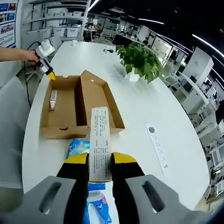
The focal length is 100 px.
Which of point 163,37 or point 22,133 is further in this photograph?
point 163,37

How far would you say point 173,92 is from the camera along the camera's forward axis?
301.2cm

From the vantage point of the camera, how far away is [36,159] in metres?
0.24

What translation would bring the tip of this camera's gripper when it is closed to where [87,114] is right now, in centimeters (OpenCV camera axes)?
(-8.0, -4.6, 19.7)

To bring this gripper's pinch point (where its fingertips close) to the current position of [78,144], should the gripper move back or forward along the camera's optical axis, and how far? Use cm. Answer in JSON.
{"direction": "forward", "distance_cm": 16.7}

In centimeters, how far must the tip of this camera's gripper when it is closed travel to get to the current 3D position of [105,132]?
2.5

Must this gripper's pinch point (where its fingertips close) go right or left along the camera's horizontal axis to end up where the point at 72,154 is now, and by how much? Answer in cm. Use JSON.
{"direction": "left", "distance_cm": 11.6}

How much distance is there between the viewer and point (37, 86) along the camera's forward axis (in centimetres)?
137.5

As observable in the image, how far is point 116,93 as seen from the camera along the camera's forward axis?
0.59 meters

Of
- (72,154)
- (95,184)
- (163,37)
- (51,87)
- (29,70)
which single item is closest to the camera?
(95,184)

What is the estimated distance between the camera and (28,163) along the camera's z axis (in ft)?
0.70

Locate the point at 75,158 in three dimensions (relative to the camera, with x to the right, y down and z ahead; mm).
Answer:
(-38, 51, 93)

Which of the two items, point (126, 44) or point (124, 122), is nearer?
point (124, 122)

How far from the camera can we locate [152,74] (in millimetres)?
609

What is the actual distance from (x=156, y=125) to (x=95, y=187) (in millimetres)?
441

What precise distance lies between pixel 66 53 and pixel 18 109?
82.9cm

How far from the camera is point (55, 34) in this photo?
1.46 meters

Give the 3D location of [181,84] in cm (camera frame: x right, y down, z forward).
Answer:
(323.8, -123.1, 357.6)

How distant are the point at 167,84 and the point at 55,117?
304.1 centimetres

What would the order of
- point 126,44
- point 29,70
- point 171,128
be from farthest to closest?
point 126,44, point 29,70, point 171,128

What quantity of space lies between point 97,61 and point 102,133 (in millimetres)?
868

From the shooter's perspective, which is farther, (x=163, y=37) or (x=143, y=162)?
(x=163, y=37)

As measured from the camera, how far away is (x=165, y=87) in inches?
37.16

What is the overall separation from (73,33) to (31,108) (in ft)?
7.21

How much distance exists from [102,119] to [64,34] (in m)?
2.57

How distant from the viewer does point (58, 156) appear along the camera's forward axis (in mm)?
281

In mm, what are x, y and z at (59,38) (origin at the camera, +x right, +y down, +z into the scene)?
(-754, -1124, 1016)
